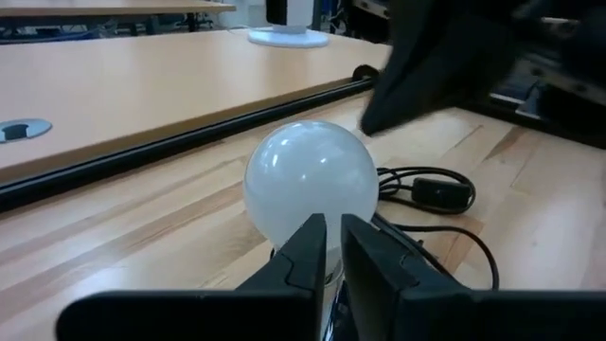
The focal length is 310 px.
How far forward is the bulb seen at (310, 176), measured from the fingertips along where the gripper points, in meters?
0.023
